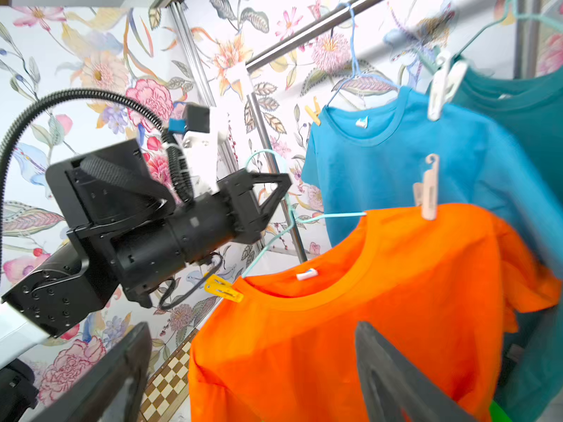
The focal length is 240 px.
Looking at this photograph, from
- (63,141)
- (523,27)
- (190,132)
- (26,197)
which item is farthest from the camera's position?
(63,141)

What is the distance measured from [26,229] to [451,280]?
0.804 meters

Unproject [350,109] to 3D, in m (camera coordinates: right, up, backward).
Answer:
(0.180, 0.256, -0.656)

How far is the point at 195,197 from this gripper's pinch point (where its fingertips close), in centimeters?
15.6

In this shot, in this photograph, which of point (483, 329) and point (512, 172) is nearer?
point (512, 172)

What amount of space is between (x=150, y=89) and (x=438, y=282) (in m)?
0.850

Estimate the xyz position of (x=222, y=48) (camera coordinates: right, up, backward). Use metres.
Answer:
(-0.196, 0.499, -0.739)

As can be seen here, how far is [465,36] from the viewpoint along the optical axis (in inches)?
19.47

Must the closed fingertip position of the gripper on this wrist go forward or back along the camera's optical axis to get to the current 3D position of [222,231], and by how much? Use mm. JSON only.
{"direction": "forward", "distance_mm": 127}

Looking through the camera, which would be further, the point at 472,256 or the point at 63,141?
the point at 63,141

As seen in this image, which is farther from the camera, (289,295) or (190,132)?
(289,295)

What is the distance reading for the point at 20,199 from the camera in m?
0.473

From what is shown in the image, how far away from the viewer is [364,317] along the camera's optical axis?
279mm

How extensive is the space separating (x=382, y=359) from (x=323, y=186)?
519 millimetres

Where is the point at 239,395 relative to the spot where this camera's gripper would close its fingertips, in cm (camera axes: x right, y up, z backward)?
(-4.1, -15.8, -18.9)

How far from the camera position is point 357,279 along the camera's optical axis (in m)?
0.281

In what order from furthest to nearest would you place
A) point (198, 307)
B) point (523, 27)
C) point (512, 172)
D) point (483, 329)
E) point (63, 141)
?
point (198, 307) → point (63, 141) → point (523, 27) → point (483, 329) → point (512, 172)

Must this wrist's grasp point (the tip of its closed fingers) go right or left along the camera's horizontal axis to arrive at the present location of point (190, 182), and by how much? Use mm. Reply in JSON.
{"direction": "left", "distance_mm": 76}

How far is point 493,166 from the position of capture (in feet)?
0.875

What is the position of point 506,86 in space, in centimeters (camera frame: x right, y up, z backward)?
(27.2, 14.3, -32.3)

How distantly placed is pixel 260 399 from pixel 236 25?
0.840 m

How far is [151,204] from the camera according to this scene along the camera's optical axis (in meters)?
0.181

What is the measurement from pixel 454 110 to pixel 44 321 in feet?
1.439

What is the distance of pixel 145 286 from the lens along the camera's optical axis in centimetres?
19.6

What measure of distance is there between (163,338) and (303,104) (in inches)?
33.30

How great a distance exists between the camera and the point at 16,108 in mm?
457

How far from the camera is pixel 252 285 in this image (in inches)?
12.32
